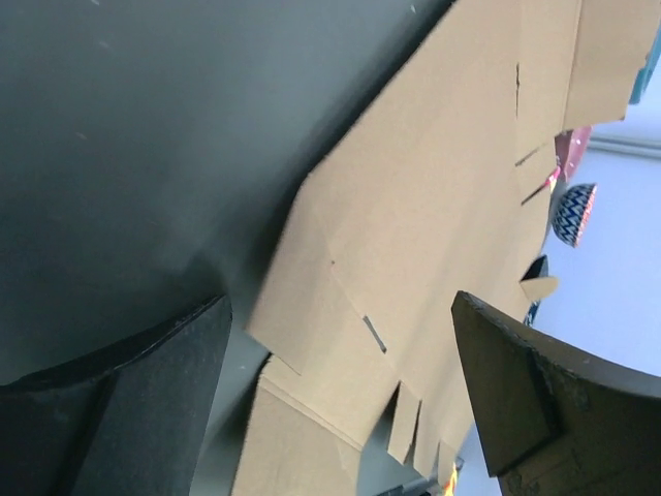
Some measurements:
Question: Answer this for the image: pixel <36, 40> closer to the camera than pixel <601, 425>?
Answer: no

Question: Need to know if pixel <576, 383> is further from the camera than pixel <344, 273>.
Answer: no

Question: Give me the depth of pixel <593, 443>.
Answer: It's 2.5 inches away.

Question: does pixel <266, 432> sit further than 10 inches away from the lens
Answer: no

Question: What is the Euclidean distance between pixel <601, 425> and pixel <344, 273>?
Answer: About 6.2 inches.

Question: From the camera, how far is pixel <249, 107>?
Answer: Pixel <249, 107> sits about 5.3 inches away.

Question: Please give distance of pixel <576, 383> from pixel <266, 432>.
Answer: Close to 6.2 inches.

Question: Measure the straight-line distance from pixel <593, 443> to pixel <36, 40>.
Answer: It's about 5.2 inches.

